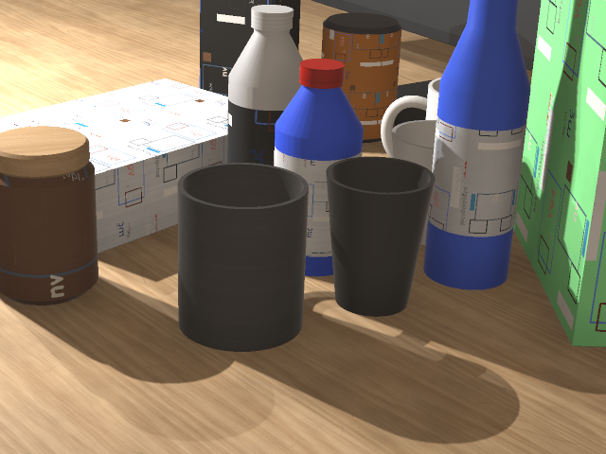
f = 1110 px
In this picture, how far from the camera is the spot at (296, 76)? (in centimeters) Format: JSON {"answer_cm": 79.6}
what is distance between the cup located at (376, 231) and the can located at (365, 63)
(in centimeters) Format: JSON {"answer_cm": 35.9}
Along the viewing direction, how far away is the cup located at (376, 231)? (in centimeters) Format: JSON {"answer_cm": 68.8}
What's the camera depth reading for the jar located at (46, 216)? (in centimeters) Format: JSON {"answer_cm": 68.6}
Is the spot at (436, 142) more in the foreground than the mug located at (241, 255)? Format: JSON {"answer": false}
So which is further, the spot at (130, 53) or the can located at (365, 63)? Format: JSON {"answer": "spot at (130, 53)"}
